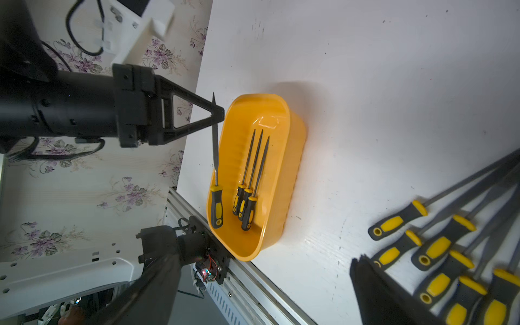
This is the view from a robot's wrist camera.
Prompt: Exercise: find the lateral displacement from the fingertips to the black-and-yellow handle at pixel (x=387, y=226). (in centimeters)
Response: Right by 13.8 centimeters.

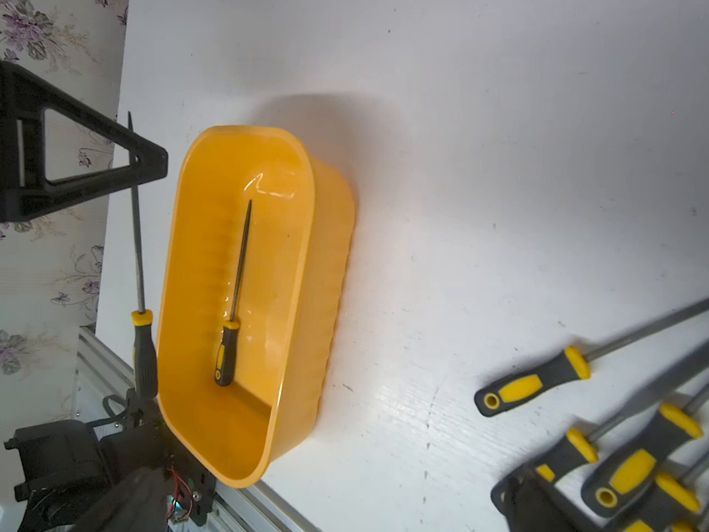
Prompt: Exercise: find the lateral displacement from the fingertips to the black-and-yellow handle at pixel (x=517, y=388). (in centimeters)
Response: Right by 10.4 centimeters.

